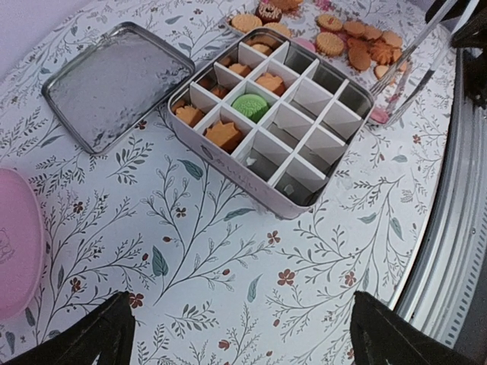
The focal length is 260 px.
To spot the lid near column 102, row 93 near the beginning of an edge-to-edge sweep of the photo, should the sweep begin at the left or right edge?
left
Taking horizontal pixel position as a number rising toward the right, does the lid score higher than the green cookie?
no
